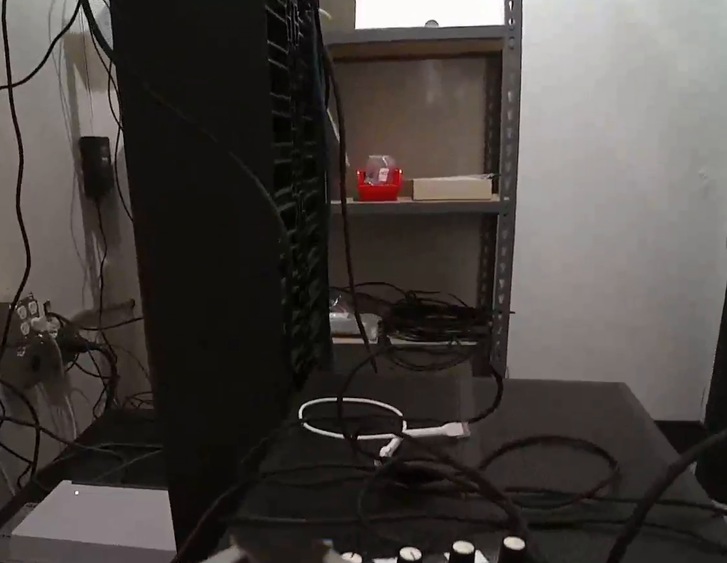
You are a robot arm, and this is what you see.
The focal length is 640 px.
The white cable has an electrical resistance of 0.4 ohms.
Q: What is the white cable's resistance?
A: The white cable's resistance is 0.4 ohms.
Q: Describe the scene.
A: A dark surface is strewn with black cables and one white cable, next to a tall black rack or cabinet. Behind it, a grey metal shelving unit holds a red bin, a pale box and a heap of dark cables. More cables hang by the wall on the left, where several plugs are in an outlet.
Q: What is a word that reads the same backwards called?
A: It is called a palindrome.
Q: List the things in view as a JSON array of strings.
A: ["black cables", "white cable", "metal shelving unit", "red bin", "pale box", "tall black rack or cabinet", "black power adapter", "wall outlet with plugs", "flat white box-like object", "black knobs with white tops", "dark tabletop"]
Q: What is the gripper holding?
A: Nothing that can be seen.
Q: how far away is the shelves at x=417, y=42 from the camera in this shot
Roughly is fine. Use a full sentence.
A: Seen from the camera, the shelves at x=417, y=42 lie at a depth of 1.5 meters.
